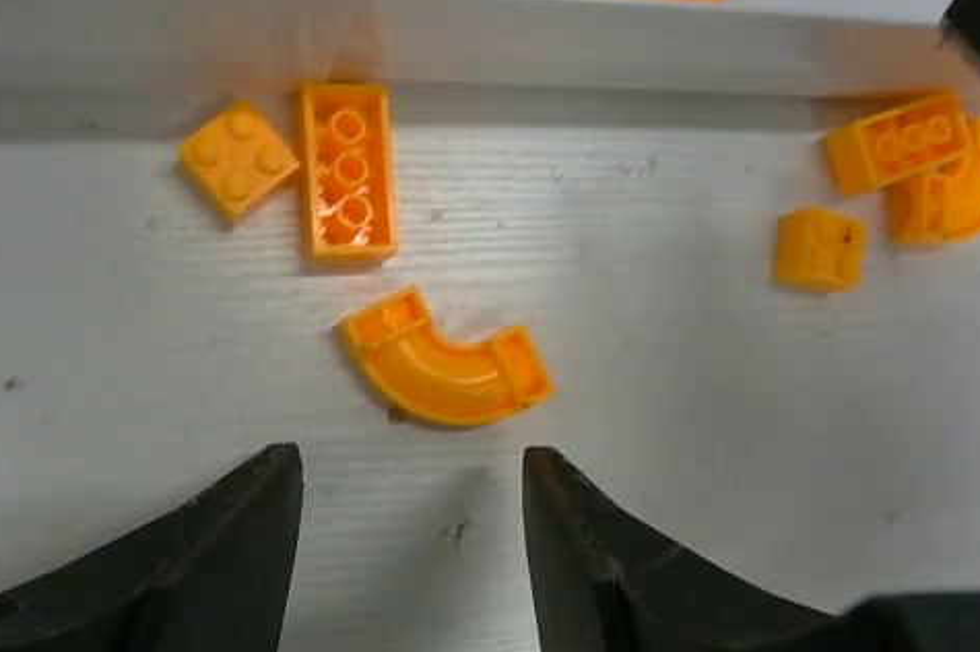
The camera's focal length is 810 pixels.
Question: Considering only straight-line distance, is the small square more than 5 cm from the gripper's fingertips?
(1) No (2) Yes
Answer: (2) Yes

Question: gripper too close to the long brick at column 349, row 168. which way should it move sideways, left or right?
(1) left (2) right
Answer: (2) right

